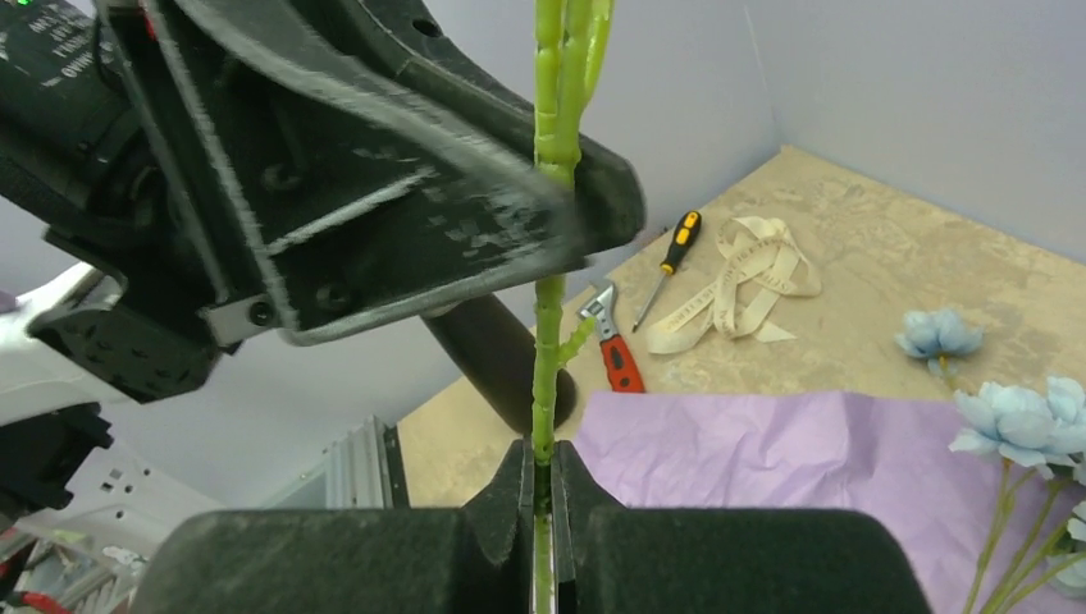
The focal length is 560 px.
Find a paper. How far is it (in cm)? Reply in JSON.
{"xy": [839, 450], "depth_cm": 47.1}
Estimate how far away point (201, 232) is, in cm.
13.5
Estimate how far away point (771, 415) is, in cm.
52.4
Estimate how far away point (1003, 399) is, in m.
0.35
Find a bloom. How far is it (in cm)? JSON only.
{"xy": [1016, 427], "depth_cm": 33.8}
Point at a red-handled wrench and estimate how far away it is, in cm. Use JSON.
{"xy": [624, 376], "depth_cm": 64.6}
